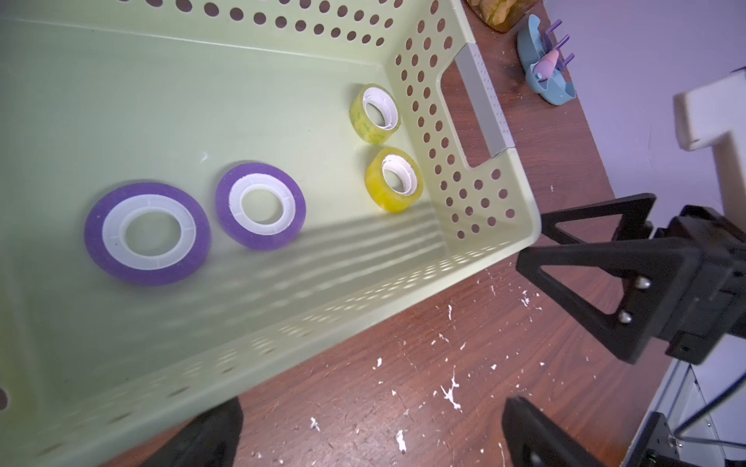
Q: The gripper won't move. Which way, right or left in this image, does the purple roll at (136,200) have to travel to get in line with it?
A: right
Q: Determine whether the pale green storage box at (143,90) must be displaced right or left in the image frame to align with the gripper.
A: right
Q: Ignoring horizontal offset, is the pale green storage box at (143,90) down or up from the purple roll in the frame?
A: up
